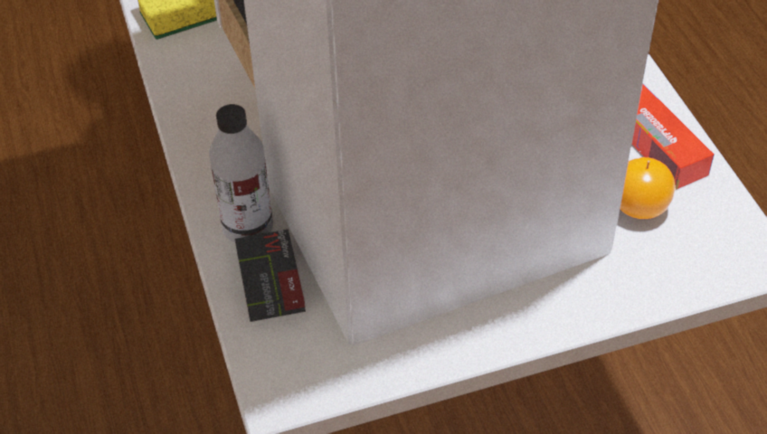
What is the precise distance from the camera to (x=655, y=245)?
4.372 ft

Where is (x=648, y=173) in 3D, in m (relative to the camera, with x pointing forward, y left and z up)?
(1.319, -0.284, 0.047)

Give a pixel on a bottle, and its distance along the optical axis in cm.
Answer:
[240, 175], 126.5 cm

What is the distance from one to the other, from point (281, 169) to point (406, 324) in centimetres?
20.9

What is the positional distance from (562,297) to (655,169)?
0.570ft

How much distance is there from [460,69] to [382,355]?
343mm

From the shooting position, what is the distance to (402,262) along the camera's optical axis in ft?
3.896

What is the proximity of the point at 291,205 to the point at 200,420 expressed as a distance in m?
0.713

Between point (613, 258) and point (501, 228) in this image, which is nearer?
point (501, 228)

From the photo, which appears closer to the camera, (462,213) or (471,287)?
(462,213)

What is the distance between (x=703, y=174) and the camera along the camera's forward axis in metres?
1.392

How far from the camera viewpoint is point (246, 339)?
125.9 cm

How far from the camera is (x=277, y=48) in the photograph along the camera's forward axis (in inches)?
44.67

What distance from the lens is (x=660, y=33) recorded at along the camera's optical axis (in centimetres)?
250.7

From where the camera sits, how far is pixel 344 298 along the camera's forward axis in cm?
120.4

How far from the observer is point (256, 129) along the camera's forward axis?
1.464 meters

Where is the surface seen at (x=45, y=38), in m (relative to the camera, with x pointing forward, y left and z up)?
(2.534, 0.693, 0.367)

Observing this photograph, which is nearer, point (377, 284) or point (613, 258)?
point (377, 284)
